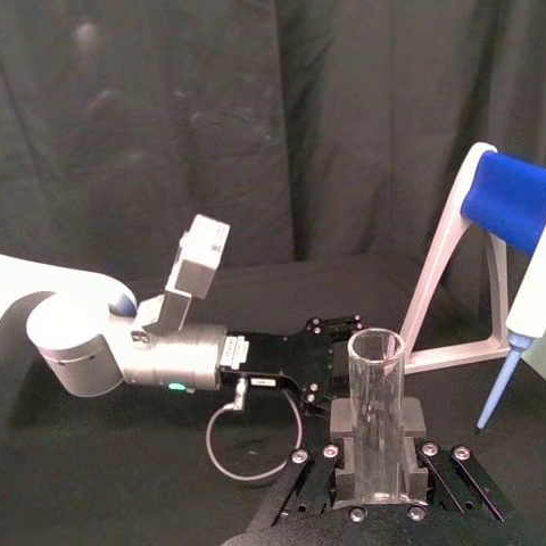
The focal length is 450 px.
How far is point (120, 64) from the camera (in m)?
0.62
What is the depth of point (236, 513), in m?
0.38
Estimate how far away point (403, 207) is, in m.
0.85
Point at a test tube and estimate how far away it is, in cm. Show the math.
Location: (377, 352)
Edges: (353, 416), (402, 416)
Size in pixels = 402 - 353 = 49 px
Physical size ≈ 1.5 cm
Distance from the camera = focal length * physical size / size in pixels = 450 * 1.5 / 49 = 13.8 cm
